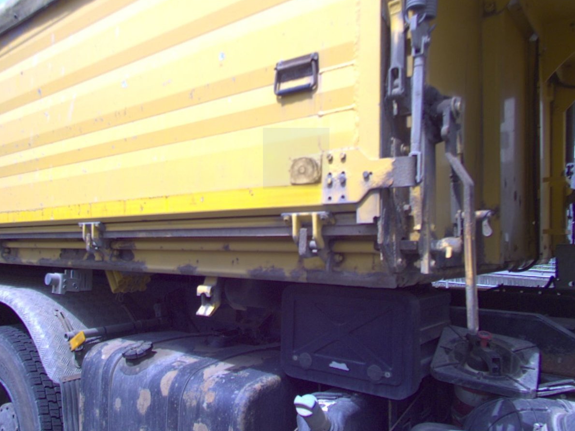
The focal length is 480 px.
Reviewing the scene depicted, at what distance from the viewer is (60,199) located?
1.85m

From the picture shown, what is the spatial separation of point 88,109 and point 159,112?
364 mm

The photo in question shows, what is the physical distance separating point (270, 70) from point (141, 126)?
77 centimetres

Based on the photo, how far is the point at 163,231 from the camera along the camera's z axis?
1.55 metres

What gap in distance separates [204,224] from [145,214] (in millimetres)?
263

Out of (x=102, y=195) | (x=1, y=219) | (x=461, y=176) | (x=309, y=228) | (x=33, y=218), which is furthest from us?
(x=1, y=219)

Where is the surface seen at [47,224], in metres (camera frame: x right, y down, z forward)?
(-1.18, 0.04, 2.26)

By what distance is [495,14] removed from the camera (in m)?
1.29

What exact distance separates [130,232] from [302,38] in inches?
31.0

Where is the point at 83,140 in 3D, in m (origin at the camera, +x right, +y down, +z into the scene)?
(-0.86, -0.31, 1.96)

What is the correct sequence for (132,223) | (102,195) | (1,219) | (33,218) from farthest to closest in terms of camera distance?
(1,219) > (33,218) > (102,195) > (132,223)

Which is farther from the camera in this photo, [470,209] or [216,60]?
[216,60]

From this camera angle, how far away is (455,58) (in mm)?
1354

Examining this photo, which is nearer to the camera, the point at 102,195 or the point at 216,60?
the point at 216,60

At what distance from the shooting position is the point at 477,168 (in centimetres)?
131

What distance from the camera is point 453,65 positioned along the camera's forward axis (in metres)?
1.37

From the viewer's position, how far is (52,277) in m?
2.72

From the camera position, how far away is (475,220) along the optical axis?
130 centimetres

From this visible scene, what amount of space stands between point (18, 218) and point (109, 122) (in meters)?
0.79

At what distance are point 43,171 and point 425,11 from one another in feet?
4.28

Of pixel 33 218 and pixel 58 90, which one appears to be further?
pixel 33 218

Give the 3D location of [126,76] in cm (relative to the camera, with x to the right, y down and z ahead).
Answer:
(-51, -42, 148)

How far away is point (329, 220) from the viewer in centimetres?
123
